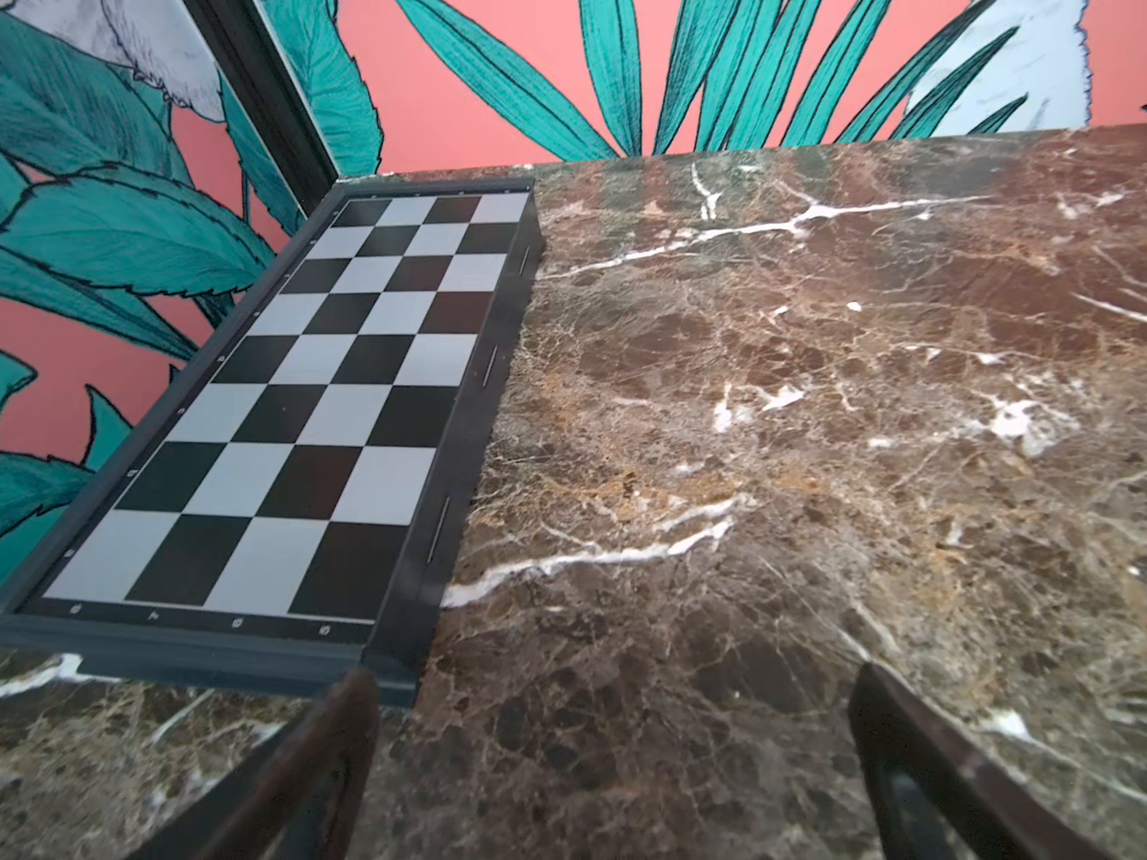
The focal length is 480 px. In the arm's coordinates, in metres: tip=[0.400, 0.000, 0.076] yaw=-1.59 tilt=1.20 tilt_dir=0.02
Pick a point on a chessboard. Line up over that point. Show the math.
Chessboard: pixel (292, 416)
Going straight down, the gripper lands at: (629, 751)
Gap right in the picture ≈ -0.123 m
Gap up in the picture ≈ 0.097 m
Picture right, in the arm's axes = (cos(yaw), sin(yaw)) = (cos(-1.59), sin(-1.59)) = (-0.019, -1.000)
Picture up, in the arm's axes = (-sin(yaw), cos(yaw)) = (1.000, -0.019)
Move = gap right · picture right + gap up · picture up = -0.123 · (-0.019, -1.000) + 0.097 · (1.000, -0.019) = (0.099, 0.121) m
Goal = tip + move = (0.400, 0.000) + (0.099, 0.121) = (0.499, 0.121) m
Length of the move = √(0.099² + 0.121²) = 0.156 m
Already lined up (within 0.02 m)? 0.156 ≥ 0.02, so no
